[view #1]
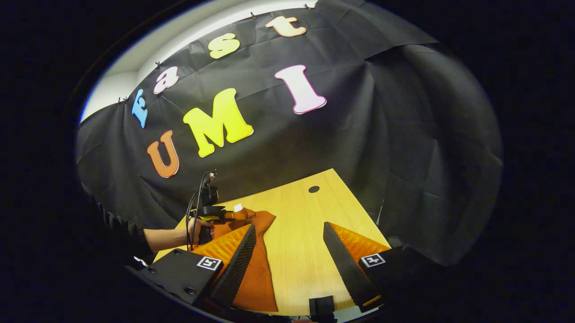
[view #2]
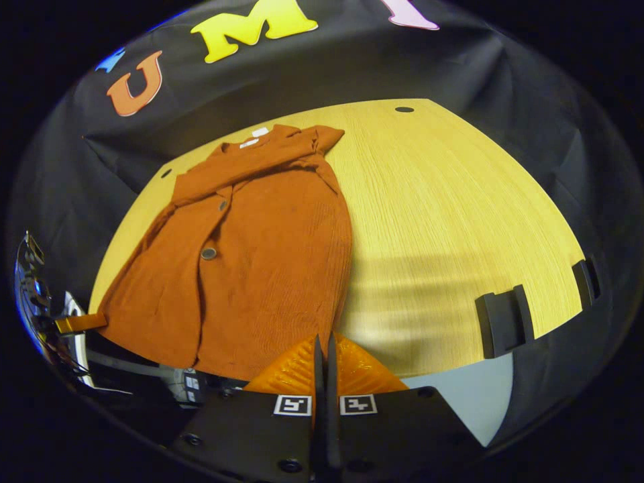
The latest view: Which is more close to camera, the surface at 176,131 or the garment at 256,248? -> garment at 256,248
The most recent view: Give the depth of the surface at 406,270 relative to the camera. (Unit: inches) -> 8.6
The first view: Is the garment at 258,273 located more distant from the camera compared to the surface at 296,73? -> No
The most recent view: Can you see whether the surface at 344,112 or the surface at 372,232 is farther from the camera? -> surface at 344,112
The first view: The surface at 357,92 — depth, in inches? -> 24.7
